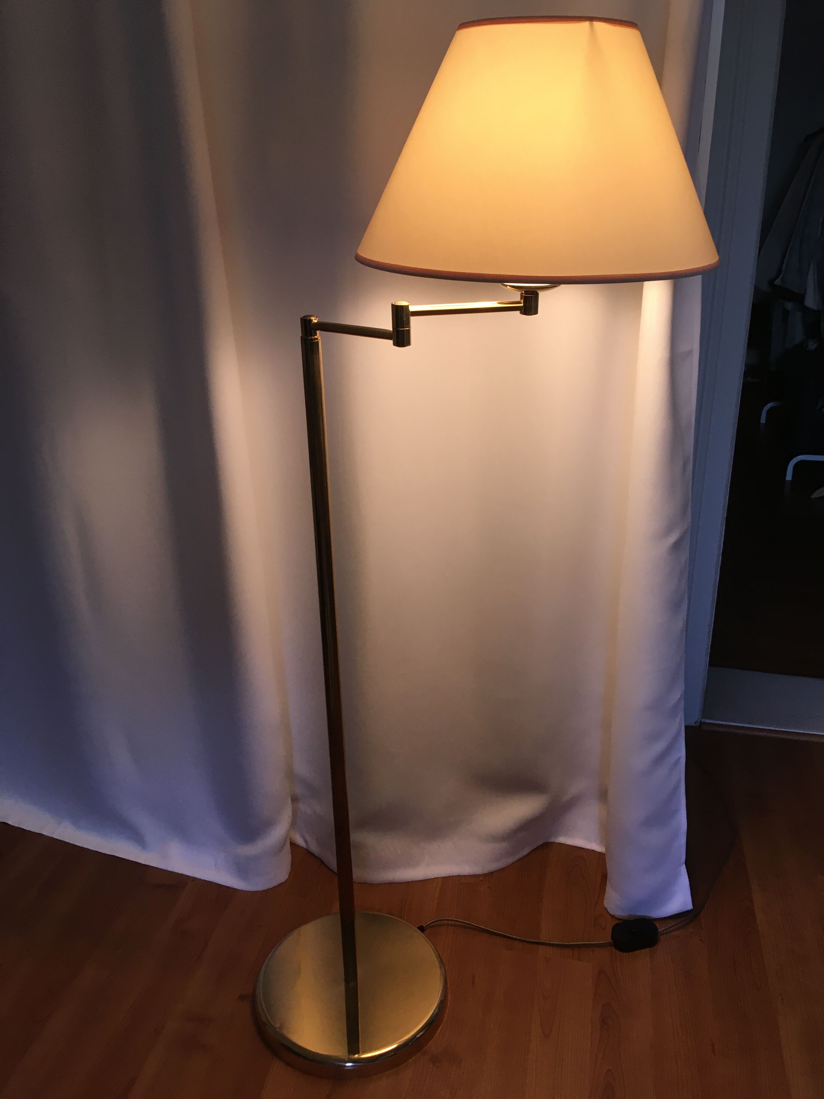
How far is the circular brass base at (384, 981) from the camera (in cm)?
149.3
